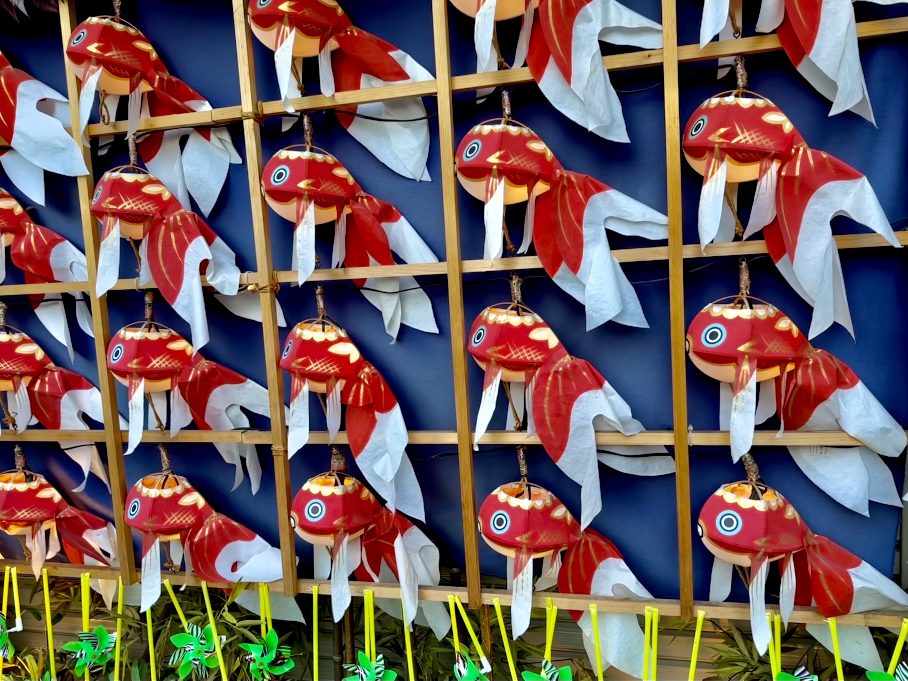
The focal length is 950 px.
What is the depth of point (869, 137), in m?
1.49
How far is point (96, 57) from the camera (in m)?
1.60
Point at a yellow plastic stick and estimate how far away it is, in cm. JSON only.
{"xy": [473, 638], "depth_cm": 160.5}
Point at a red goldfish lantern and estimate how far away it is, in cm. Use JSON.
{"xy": [781, 195], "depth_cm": 145.3}
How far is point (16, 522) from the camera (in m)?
1.78
